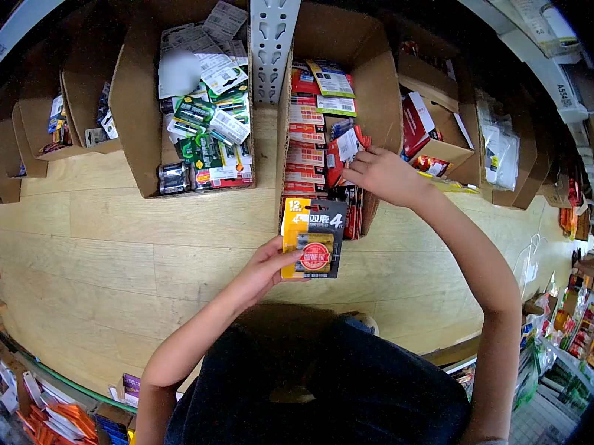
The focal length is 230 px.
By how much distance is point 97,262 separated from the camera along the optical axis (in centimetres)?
40.8

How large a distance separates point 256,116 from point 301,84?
0.118 metres

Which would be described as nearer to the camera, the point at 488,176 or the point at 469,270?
the point at 469,270

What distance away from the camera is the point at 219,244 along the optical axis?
452mm

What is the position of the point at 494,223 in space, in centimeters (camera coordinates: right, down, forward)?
(71.0, -0.7, 58.9)

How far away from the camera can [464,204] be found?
1.873ft

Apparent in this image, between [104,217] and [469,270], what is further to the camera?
[104,217]

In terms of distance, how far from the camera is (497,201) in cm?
58.8

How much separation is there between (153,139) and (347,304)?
1.853 feet

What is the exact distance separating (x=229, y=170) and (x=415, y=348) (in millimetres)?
726

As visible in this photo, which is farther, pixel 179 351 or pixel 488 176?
pixel 488 176

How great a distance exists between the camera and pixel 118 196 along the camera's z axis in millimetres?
411

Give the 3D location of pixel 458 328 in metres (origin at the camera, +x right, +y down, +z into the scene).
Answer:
(0.584, 0.368, 0.597)

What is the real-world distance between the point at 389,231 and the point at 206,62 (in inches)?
21.22

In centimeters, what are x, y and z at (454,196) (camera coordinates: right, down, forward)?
(46.5, -8.0, 55.6)

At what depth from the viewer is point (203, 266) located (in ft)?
1.464

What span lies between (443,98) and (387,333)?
2.080ft

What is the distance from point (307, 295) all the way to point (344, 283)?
0.292 feet

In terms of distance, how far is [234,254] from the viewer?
0.455 metres

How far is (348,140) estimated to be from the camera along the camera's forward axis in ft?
1.266

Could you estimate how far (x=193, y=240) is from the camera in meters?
0.443
